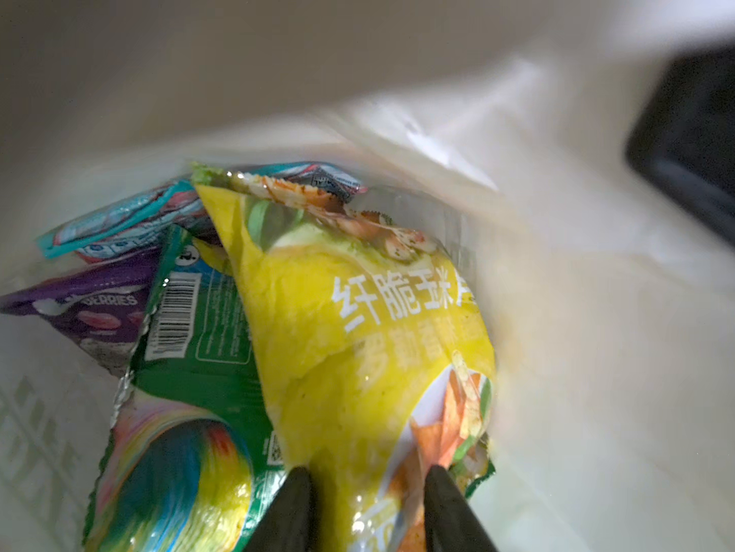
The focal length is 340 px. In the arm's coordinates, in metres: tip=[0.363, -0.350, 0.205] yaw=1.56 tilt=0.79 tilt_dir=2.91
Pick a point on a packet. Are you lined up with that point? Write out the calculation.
Packet: at (375, 357)
Spot straight below the gripper: (362, 487)
Gap right in the picture: about 0.001 m
Gap up in the picture: about 0.032 m
Picture right, in the arm's axes = (cos(yaw), sin(yaw)) = (cos(1.56), sin(1.56)) = (0.011, 1.000)
Picture up, in the arm's axes = (-sin(yaw), cos(yaw)) = (-1.000, 0.011)
Move = gap right * picture right + gap up * picture up = 0.001 * (0.011, 1.000) + 0.032 * (-1.000, 0.011) = (-0.032, 0.001) m
Goal = tip + move = (0.363, -0.350) + (-0.032, 0.001) = (0.331, -0.349) m
Length of the move = sqrt((-0.032)^2 + 0.001^2) = 0.032 m
Lined up (within 0.02 m)? 0.032 >= 0.02, so no
